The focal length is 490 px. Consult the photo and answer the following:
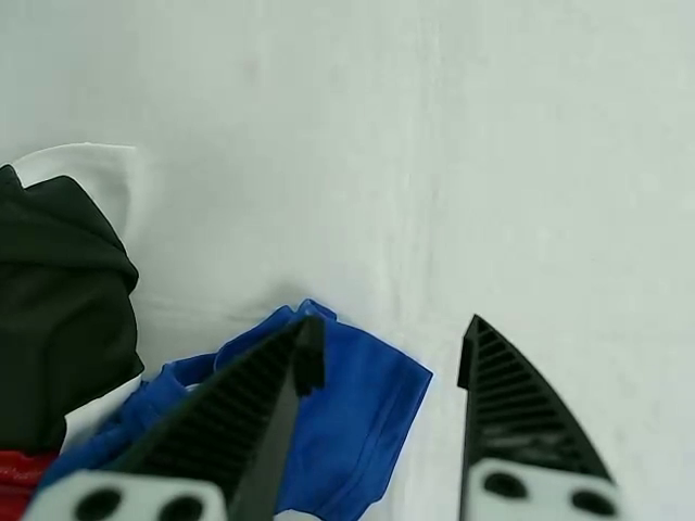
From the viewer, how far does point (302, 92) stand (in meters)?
0.296

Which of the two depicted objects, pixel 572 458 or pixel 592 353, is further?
pixel 592 353

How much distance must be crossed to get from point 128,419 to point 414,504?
0.529 feet

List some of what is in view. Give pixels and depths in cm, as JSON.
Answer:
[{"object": "crumpled blue shirt", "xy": [358, 423], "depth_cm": 27.2}, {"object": "black garment", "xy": [60, 304], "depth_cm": 24.3}]

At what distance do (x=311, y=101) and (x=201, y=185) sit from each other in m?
0.085

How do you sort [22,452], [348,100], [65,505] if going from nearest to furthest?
[65,505] → [22,452] → [348,100]

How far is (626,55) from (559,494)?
0.270 m

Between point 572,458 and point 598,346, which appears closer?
point 572,458

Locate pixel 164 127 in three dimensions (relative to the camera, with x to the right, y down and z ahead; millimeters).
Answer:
(-114, -83, 310)

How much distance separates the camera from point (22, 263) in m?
0.238

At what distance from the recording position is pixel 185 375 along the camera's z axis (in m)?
0.280

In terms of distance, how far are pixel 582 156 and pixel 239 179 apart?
0.197 m

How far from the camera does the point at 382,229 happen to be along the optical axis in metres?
0.285

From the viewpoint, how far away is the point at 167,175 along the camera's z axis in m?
0.309

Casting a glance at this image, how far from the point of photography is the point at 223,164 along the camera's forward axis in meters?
0.303

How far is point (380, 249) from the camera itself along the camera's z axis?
285 millimetres

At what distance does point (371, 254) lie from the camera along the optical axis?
28.6 centimetres

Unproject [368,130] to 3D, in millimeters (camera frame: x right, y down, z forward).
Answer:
(13, -76, 288)
